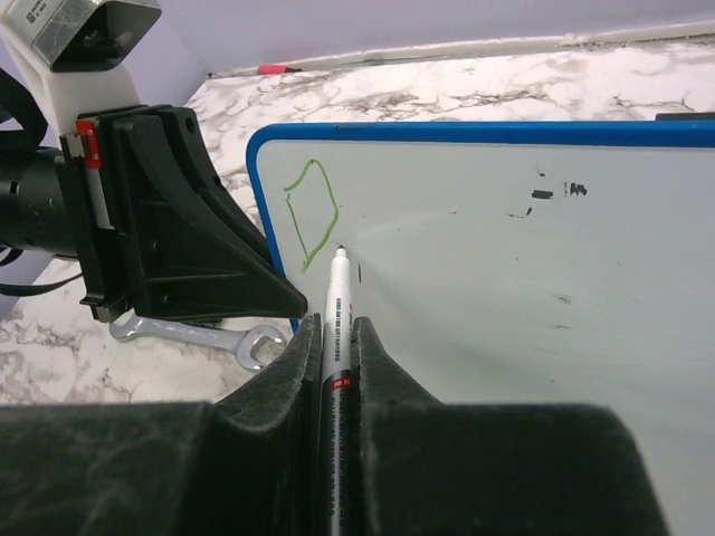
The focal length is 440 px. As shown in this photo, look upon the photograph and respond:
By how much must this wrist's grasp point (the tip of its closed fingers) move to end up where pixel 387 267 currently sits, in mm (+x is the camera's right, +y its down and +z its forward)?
(17, -21, 46)

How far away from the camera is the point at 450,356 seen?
20.4 centimetres

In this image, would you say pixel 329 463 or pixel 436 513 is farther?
pixel 329 463

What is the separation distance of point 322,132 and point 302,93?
485 millimetres

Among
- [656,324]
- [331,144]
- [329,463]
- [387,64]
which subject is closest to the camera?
[329,463]

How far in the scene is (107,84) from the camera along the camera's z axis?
20.5cm

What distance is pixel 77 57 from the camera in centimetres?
18.2

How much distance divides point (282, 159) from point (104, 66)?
96 mm

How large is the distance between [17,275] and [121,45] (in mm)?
558

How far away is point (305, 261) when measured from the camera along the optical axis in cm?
22.0

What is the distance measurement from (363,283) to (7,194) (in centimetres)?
17.7

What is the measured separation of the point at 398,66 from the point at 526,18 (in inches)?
6.29

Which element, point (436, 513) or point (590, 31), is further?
point (590, 31)

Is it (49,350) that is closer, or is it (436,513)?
(436,513)

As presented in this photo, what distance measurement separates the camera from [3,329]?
1.808ft

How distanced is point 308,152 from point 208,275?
85mm

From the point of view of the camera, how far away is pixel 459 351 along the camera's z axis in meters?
0.200

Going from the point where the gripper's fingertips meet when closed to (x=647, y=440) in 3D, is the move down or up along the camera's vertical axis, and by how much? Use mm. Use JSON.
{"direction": "down", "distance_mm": 49}

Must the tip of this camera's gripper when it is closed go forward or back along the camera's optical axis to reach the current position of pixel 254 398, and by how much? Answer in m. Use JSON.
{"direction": "back", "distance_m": 0.066}

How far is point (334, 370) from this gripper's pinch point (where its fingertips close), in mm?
32

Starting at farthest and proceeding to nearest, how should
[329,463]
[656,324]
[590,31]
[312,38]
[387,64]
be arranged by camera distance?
1. [312,38]
2. [387,64]
3. [590,31]
4. [656,324]
5. [329,463]

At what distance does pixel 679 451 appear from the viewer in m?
0.170

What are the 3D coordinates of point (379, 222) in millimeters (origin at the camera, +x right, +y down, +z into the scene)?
(8, -20, 184)

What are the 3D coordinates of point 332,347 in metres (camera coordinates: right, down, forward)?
(-0.008, 0.022, 0.128)

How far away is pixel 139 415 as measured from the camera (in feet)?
0.112

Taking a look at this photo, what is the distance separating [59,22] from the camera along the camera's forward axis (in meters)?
0.169

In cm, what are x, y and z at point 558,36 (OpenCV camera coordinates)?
(22.7, -27.1, 50.0)
